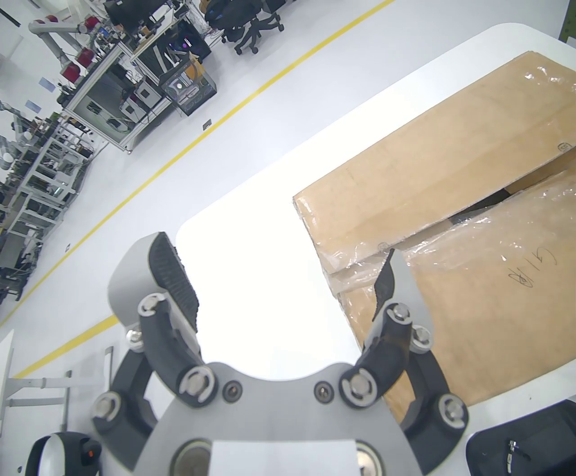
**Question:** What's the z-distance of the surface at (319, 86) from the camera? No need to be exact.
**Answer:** I'd say 1.60 metres.

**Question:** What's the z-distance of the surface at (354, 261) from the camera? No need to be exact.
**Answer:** I'd say 0.21 metres.

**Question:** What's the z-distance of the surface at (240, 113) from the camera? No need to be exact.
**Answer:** I'd say 1.97 metres.

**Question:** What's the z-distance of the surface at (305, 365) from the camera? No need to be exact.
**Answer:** I'd say 0.34 metres.

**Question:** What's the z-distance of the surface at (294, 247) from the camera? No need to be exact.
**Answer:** I'd say 0.44 metres.

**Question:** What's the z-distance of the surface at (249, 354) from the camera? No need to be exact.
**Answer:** I'd say 0.40 metres.

